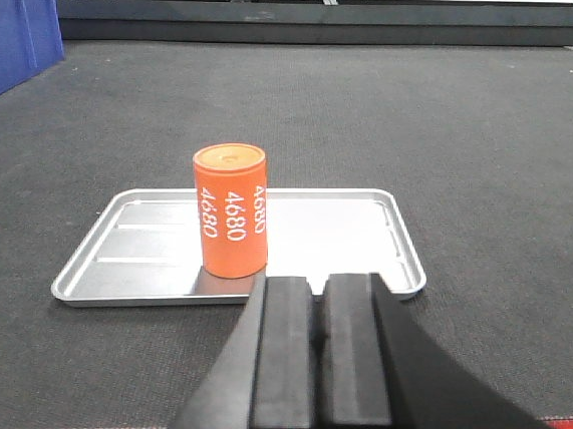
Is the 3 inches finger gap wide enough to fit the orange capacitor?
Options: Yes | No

Yes

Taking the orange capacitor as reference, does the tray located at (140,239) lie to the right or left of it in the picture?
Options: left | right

left

